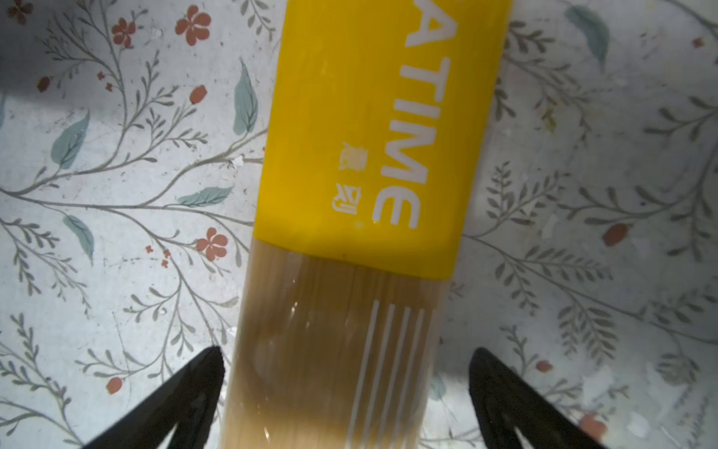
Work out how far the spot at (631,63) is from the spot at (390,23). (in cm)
10.3
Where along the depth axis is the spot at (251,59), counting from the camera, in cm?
11.6
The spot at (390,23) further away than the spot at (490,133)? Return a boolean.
False
